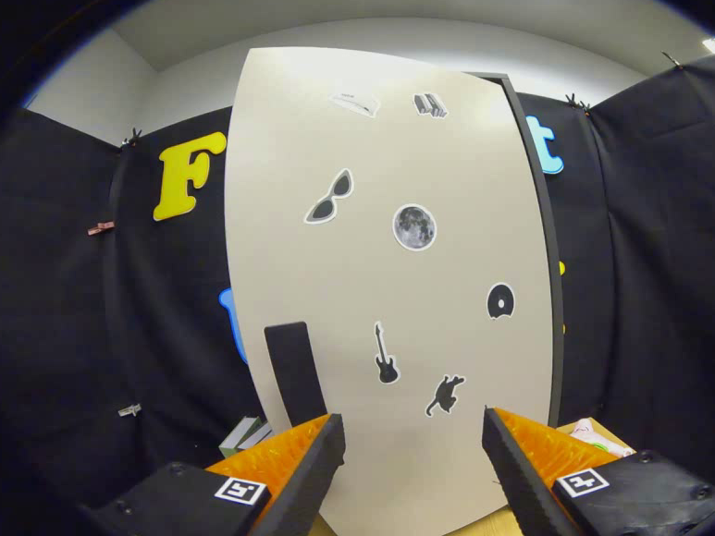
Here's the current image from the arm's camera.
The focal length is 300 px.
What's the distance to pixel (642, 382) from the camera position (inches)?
26.9 inches

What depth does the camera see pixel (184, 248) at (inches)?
32.4 inches

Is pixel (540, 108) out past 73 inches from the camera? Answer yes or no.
no

